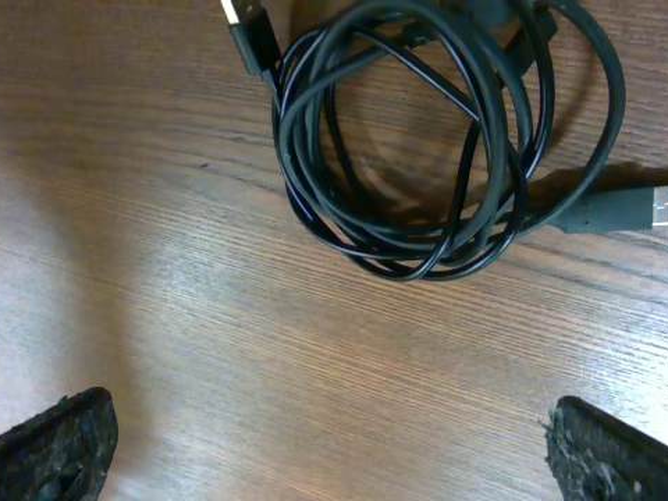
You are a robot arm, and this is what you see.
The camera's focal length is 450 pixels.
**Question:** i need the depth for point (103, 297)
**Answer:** Point (103, 297) lies at roughly 9.7 inches from the camera.

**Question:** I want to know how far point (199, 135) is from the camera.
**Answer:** Seen from the camera, point (199, 135) lies at a depth of 7.3 inches.

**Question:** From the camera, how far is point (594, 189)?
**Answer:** From the lens, point (594, 189) is about 5.7 inches away.

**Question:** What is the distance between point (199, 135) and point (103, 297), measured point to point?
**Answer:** As the crow flies, point (199, 135) to point (103, 297) is 4.6 inches.

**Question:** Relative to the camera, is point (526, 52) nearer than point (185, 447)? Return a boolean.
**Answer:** true

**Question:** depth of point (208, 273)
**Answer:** Along the camera's viewing axis, point (208, 273) is 8.4 inches out.

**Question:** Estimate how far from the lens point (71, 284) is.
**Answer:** The estimated depth of point (71, 284) from the camera is 9.8 inches.

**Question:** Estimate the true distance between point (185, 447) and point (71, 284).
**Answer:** The estimated distance from point (71, 284) to point (185, 447) is 4.7 inches.

